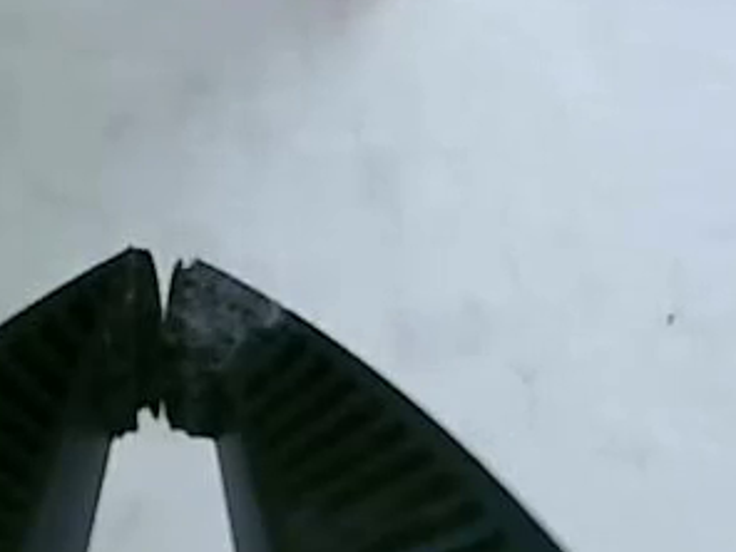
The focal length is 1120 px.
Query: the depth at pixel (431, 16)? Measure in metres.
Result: approximately 0.223 meters
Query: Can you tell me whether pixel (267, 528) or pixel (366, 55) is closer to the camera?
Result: pixel (267, 528)
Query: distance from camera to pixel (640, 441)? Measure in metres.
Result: approximately 0.211 meters
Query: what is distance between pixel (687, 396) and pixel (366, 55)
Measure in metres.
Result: approximately 0.087 meters
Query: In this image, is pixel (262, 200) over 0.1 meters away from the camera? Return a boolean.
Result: true
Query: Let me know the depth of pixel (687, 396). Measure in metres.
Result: approximately 0.218 meters
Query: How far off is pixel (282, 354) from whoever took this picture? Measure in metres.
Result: approximately 0.117 meters
